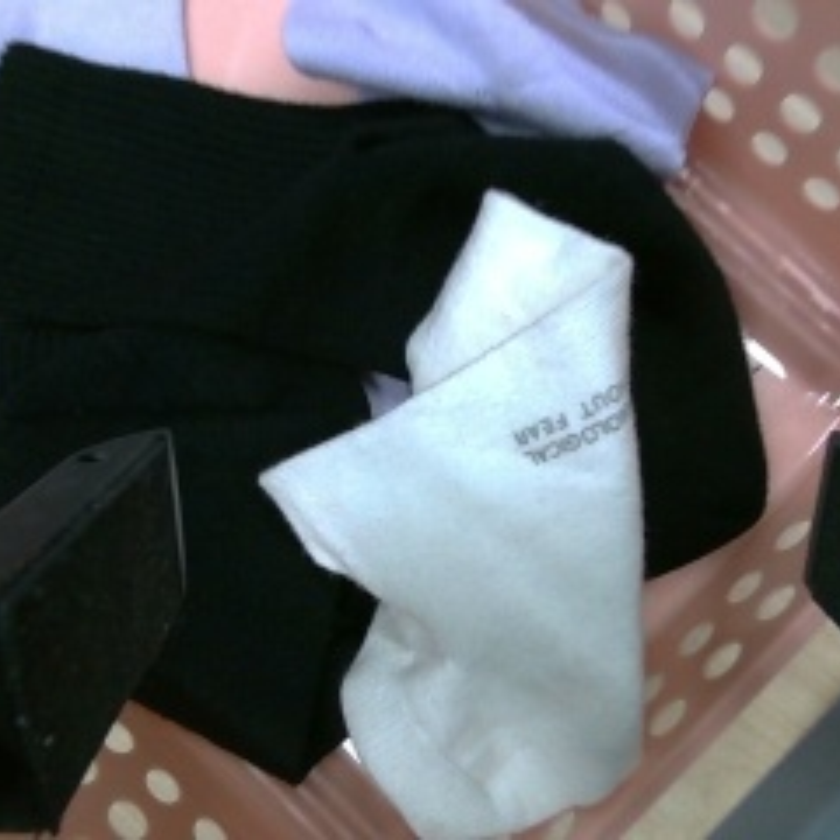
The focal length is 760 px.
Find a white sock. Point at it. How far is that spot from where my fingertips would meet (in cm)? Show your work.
Where the fingertips would meet: at (489, 463), depth ≈ 11.2 cm
White sock: at (502, 540), depth ≈ 13.2 cm
Forward = object depth - fingertip depth = 13.2 - 11.2 = 2.0 cm
Right of the fingertips ≈ 0.4 cm
Down from the fingertips ≈ 1.4 cm
Straight-line distance = √(forward² + right² + down²) = √(2.0² + 0.4² + 1.4²) = 2.5 cm
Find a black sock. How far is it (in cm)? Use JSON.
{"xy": [197, 295], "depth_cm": 16.1}
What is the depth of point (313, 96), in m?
0.194
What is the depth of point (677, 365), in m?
0.171
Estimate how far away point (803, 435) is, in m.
0.179
